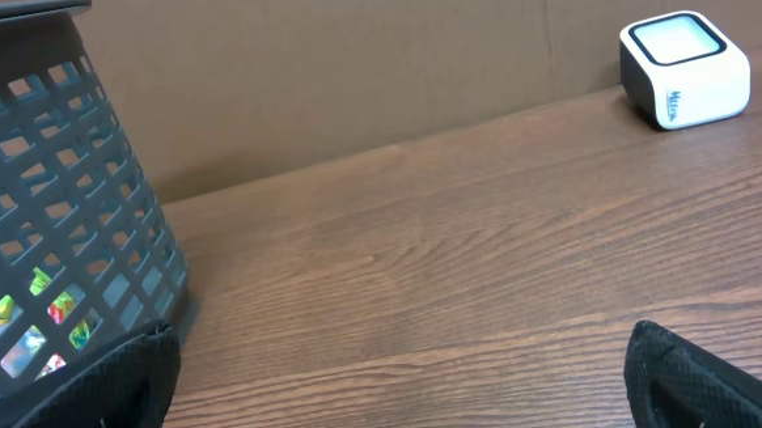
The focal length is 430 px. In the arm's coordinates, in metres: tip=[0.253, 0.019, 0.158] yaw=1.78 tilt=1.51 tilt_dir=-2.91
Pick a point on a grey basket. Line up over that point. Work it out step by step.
Grey basket: pixel (67, 206)
Going straight down, the gripper lands: below the image
Gap right in the image ≈ -0.238 m
Gap up in the image ≈ 0.178 m
Image right, in the arm's axes = (cos(yaw), sin(yaw)) = (cos(1.78), sin(1.78)) = (-0.208, 0.978)
Image up, in the arm's axes = (-sin(yaw), cos(yaw)) = (-0.978, -0.208)
Move = gap right × image right + gap up × image up = -0.238 × (-0.208, 0.978) + 0.178 × (-0.978, -0.208) = (-0.125, -0.270) m
New position = tip + move = (0.253, 0.019) + (-0.125, -0.270) = (0.128, -0.251) m
Length of the move = √((-0.125)² + (-0.270)²) = 0.298 m
Already lined up (within 0.02 m)? 0.298 ≥ 0.02, so no
